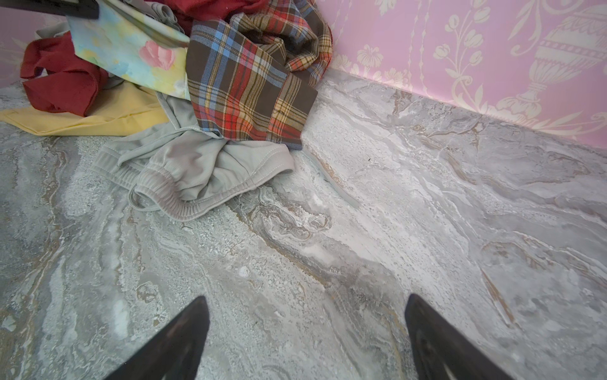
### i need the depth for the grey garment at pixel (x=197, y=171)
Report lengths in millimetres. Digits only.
250

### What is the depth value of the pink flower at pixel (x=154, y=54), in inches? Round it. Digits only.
10

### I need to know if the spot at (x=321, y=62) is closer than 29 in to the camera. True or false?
true

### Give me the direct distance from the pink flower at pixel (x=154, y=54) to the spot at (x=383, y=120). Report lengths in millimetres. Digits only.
329

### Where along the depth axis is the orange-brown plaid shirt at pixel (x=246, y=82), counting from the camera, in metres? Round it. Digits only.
0.28

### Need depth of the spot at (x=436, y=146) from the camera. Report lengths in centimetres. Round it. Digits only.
33

